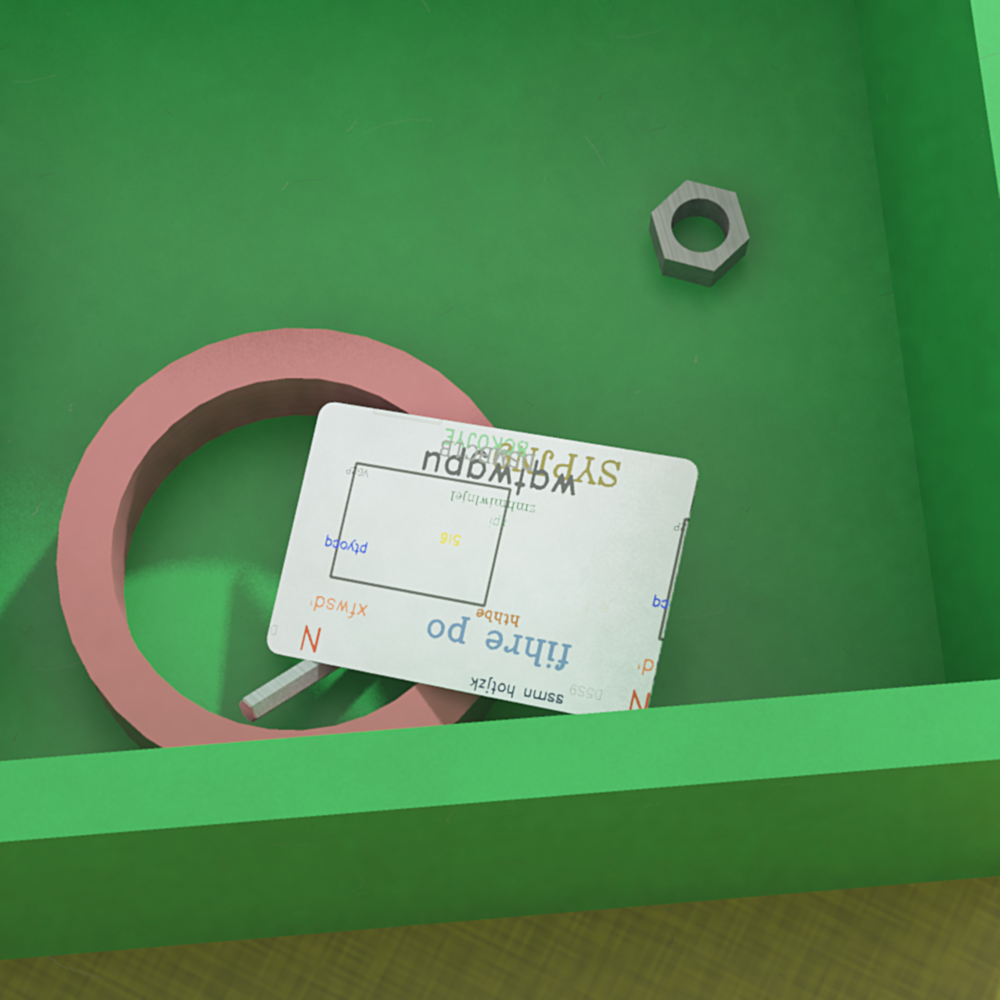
| the nut @ (706, 207) observed depth (mm) | 662 |
| estimated 3D distance, the card @ (484, 559) to the spot at (766, 306) (mm) | 98 |
| spatial distance the spot at (728, 22) to the nut @ (706, 207) (mm) | 49 |
| measured distance the spot at (746, 701) to the spot at (400, 479) (mm) | 129 |
| estimated depth of the card @ (484, 559) (mm) | 609 |
| estimated depth of the spot at (728, 22) (mm) | 682 |
| the spot at (849, 184) depth (from camera) (mm) | 670 |
| the spot at (73, 349) depth from viewpoint (mm) | 656 |
